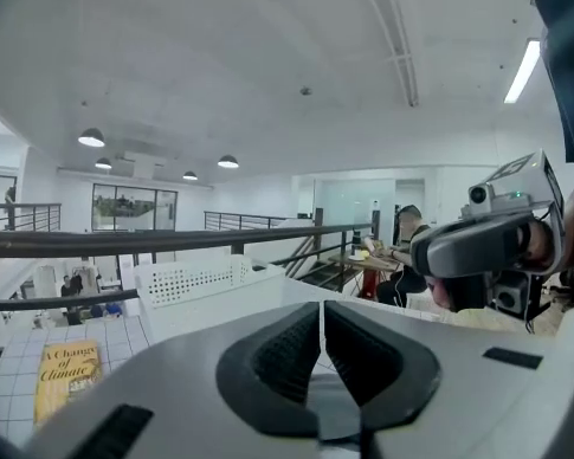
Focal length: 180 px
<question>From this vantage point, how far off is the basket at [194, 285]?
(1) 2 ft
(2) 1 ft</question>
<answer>1</answer>
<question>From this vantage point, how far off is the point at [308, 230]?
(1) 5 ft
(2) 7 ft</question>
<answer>1</answer>
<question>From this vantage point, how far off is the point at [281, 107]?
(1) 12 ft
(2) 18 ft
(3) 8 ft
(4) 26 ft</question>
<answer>1</answer>
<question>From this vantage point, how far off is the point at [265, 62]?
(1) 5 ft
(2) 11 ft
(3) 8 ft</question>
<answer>3</answer>
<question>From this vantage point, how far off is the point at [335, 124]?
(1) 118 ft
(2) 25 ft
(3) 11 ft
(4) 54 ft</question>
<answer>3</answer>
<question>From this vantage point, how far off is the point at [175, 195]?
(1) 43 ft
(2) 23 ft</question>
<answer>2</answer>
